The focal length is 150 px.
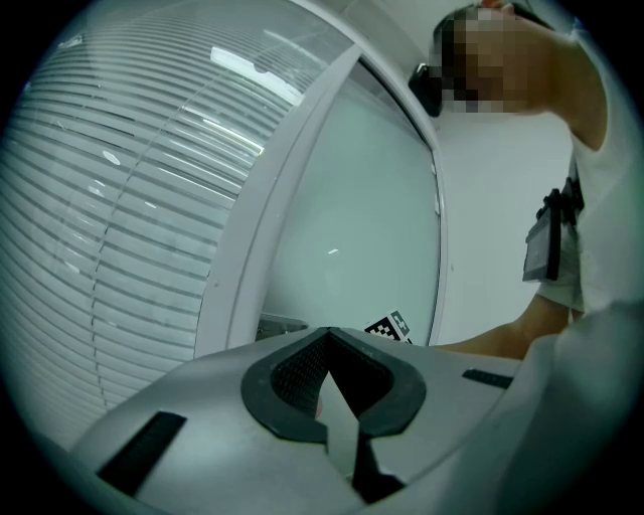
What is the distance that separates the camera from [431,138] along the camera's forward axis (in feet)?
2.851

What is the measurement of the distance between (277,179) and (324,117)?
0.197 meters

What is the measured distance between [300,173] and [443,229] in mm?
1052

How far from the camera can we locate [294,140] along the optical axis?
0.703ft

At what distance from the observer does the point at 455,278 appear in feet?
2.672

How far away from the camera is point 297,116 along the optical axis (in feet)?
0.719

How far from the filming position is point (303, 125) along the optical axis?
0.223 m

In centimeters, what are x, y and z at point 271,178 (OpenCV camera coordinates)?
(-7.4, -11.1, 19.7)

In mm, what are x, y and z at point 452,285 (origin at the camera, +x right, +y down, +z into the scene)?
(850, 191, 814)

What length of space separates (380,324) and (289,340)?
0.238m

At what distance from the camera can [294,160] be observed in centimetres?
21.3

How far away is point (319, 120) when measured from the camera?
241 millimetres

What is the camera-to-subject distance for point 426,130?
81.5 cm

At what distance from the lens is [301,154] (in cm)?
21.9

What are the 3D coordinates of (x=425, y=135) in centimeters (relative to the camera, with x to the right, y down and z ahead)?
(77.6, -92.3, 84.1)
